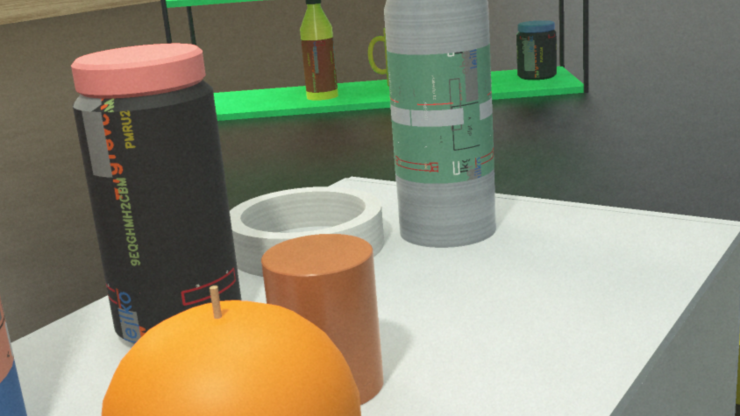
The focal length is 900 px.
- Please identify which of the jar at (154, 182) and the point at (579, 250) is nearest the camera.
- the jar at (154, 182)
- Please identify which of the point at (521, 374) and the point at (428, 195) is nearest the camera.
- the point at (521, 374)
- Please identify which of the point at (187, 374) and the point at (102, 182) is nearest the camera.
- the point at (187, 374)
